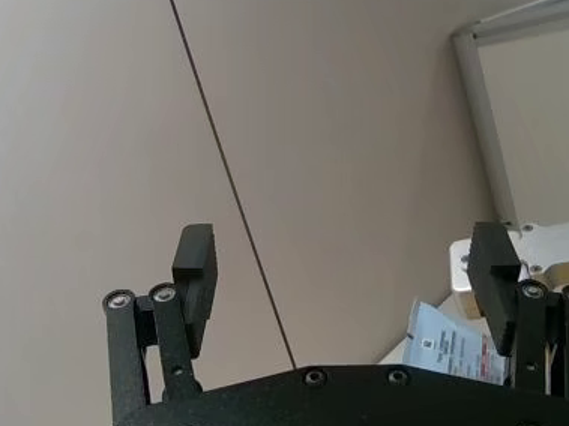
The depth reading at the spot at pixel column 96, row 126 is 18.7 in.
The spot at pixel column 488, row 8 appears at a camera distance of 30.8 in.
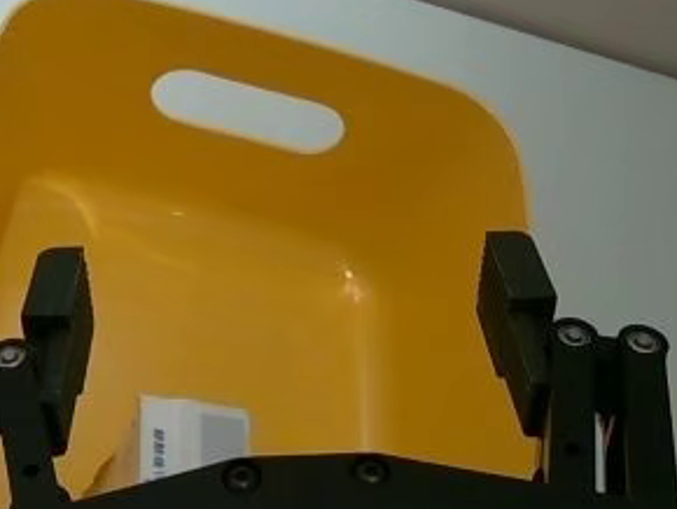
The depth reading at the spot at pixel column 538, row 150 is 21.5 in.
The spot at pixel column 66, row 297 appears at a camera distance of 6.3 in.
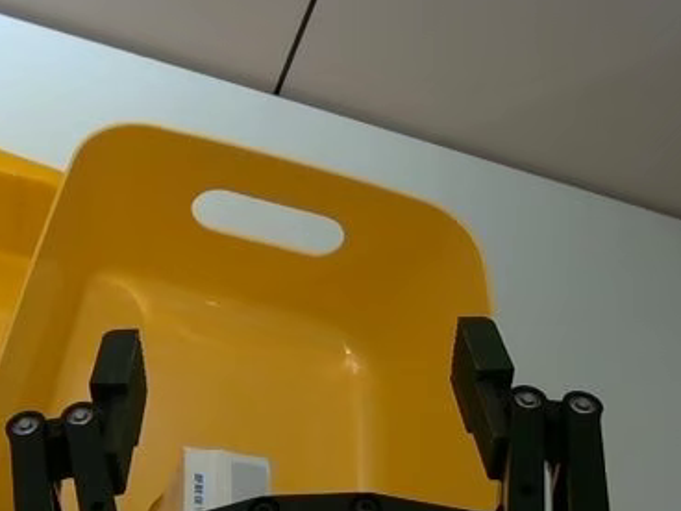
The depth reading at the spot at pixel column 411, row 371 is 16.0 in.
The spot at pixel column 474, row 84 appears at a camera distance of 21.6 in.
